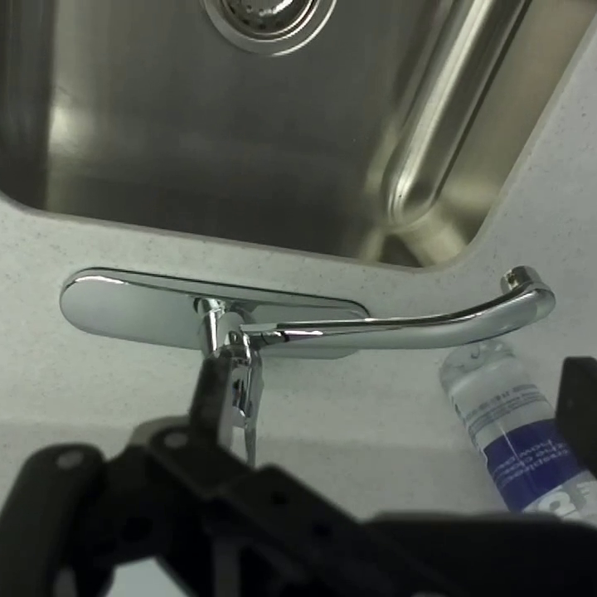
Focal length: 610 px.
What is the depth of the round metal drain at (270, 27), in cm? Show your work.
True span: about 9.4 cm
Opposite edges: (215, 27), (322, 27)
Apparent span = 322 - 215 = 107 px
Distance from the camera = focal length * true span / apparent span = 610 * 9.4 / 107 = 53.6 cm
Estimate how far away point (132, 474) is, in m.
0.113
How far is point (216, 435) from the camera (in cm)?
12.4
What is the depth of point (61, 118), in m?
0.527
